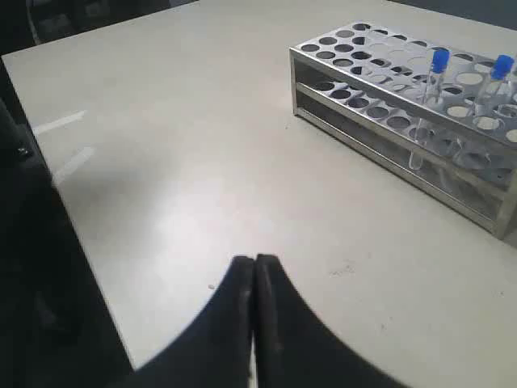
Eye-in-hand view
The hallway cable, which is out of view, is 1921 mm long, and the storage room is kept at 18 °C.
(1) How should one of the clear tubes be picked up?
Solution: Gently, straight up by its cap
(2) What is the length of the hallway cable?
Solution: 1921 mm
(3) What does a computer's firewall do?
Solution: It monitors network traffic and blocks connections that break its rules.
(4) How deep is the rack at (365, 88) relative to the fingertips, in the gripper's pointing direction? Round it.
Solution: 28 cm
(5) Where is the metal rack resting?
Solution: The metal rack is on the pale tabletop.
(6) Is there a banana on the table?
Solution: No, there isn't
